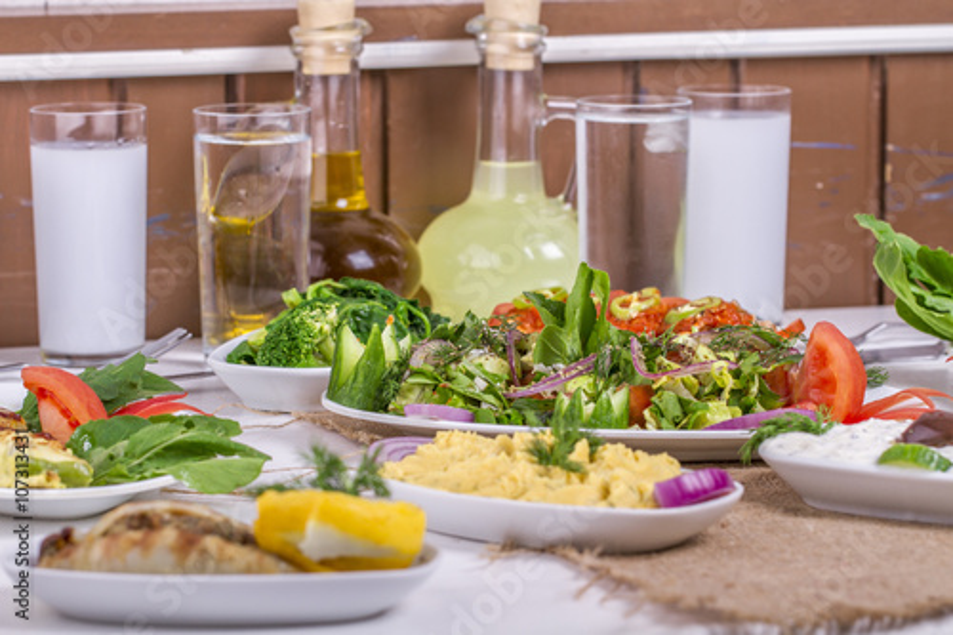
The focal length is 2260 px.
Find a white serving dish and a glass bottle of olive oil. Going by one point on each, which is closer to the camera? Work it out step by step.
White serving dish: at (225, 595), depth ≈ 88.9 cm
Glass bottle of olive oil: at (342, 164), depth ≈ 144.1 cm
Depths: 88.9 < 144.1
Answer: white serving dish
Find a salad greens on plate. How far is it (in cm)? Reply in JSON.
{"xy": [568, 367], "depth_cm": 115.4}
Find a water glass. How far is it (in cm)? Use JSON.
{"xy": [88, 229], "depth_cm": 135.9}
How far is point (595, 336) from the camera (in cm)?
117.1
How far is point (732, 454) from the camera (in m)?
1.12
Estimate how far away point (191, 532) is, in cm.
91.1
